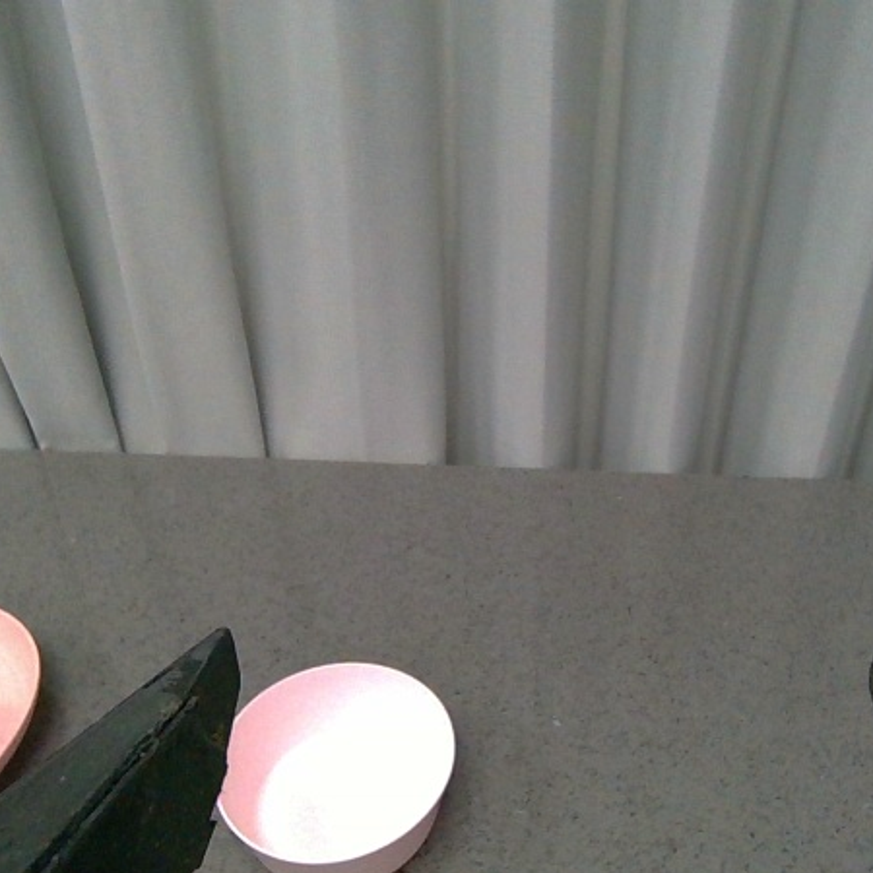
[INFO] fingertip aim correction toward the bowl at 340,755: 0.087m left, then 0.291m down
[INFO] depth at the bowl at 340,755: 0.441m
